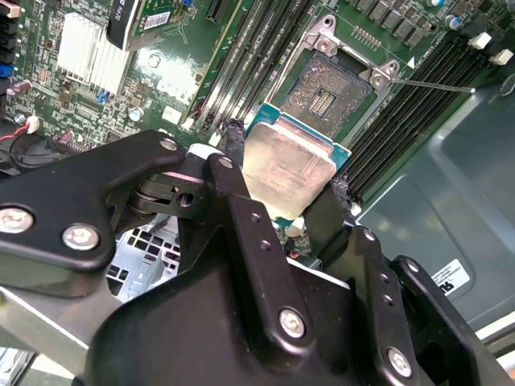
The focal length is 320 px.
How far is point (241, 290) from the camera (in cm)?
7.1
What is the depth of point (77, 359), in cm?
5.8
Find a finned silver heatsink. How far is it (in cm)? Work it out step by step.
Location: (90, 60)
Opposite edges: (61, 41), (128, 65)
Size in pixels = sqrt((128 - 61)^2 + (65 - 41)^2) = 71 px
True size ≈ 4.7 cm
Depth = focal length * true size / size in pixels = 320 * 4.7 / 71 = 21.2 cm
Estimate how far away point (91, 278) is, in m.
0.061
